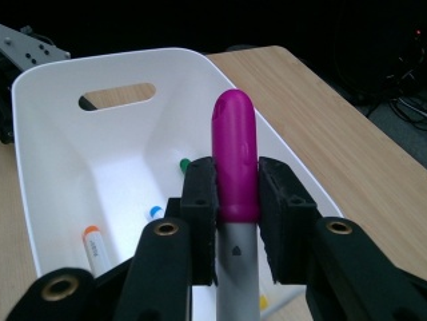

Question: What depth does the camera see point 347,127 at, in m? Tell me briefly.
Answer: 0.501 metres.

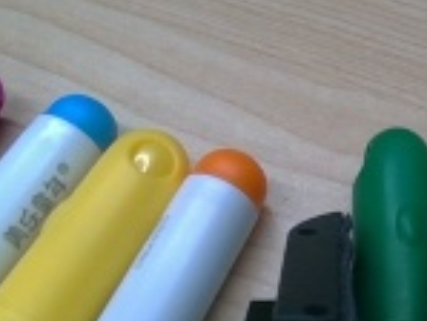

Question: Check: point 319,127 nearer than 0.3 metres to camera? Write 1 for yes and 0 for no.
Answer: 1

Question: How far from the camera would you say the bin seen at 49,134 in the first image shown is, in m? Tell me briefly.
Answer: The depth is 0.288 metres.

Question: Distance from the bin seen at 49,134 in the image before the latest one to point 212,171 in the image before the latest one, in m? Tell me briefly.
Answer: Approximately 0.255 metres.

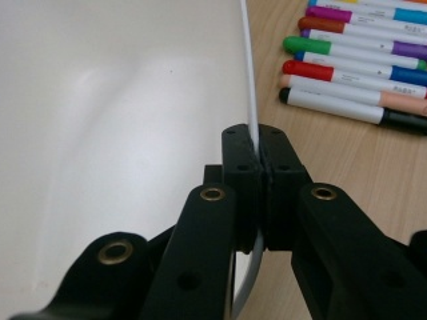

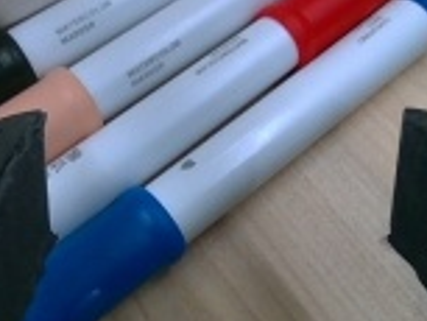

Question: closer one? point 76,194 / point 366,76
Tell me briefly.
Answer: The nearer one is point 76,194.

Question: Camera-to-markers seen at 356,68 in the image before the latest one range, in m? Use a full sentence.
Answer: The camera is 0.263 metres from the markers seen at 356,68 in the image before the latest one.

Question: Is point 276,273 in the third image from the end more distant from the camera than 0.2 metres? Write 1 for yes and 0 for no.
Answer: 0

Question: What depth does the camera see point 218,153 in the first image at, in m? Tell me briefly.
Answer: Depth: 0.104 metres.

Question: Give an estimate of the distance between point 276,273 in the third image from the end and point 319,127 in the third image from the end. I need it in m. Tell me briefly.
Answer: Close to 0.037 metres.

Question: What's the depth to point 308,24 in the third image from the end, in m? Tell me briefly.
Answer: I'd estimate 0.158 metres.

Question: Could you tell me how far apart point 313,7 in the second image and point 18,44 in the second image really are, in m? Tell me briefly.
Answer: They're about 0.074 metres apart.

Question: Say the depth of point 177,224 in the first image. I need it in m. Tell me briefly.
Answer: Point 177,224 in the first image sits about 0.070 metres away.

